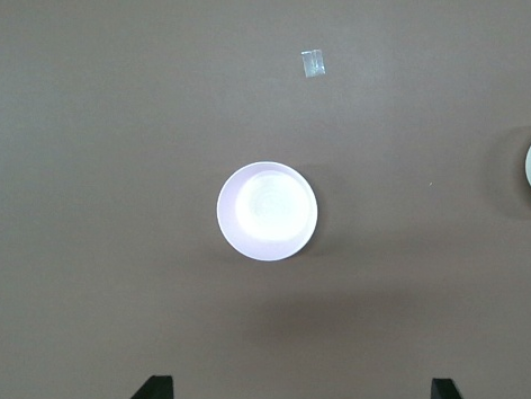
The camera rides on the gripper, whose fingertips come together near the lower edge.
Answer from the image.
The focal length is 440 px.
end effector lateral offset to the white bowl at (267,210) (cm; positive means left): 7.4
the white bowl at (267,210) forward separation from the fingertips along the approach axis (cm): 40.2
